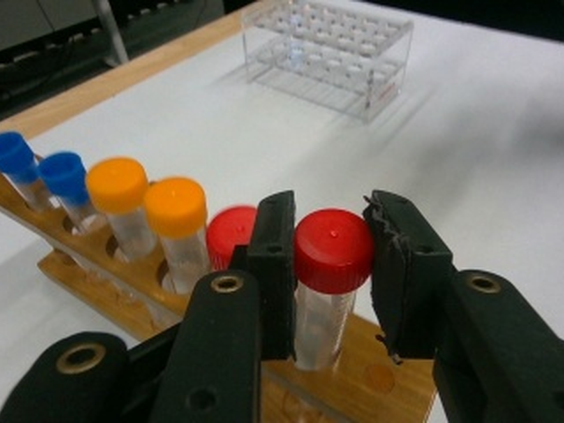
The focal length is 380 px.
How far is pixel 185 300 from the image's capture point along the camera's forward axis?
5.94 inches

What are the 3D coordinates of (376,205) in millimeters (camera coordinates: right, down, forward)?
(23, -1, 92)

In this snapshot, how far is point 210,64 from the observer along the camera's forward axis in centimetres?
47.6

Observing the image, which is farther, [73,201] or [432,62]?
[432,62]

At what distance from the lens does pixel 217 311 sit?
6.4 centimetres

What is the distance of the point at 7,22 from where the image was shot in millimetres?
1416

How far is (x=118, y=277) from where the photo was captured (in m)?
0.159

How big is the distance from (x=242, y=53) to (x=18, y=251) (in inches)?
13.48

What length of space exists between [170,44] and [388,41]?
0.359m

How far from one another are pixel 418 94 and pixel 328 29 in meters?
0.120

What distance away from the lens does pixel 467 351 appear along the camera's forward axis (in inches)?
2.33

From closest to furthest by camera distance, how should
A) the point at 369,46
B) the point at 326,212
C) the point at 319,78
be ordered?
1. the point at 326,212
2. the point at 369,46
3. the point at 319,78

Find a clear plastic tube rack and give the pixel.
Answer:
(328, 53)

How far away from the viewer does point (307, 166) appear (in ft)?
1.096

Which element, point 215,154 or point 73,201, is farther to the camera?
point 215,154

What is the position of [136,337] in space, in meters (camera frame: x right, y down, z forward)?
(-0.083, 0.072, 0.222)

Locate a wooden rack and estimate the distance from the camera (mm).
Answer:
(367, 381), 125 mm

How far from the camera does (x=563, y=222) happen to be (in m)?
0.275

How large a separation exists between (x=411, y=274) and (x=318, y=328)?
0.118 ft
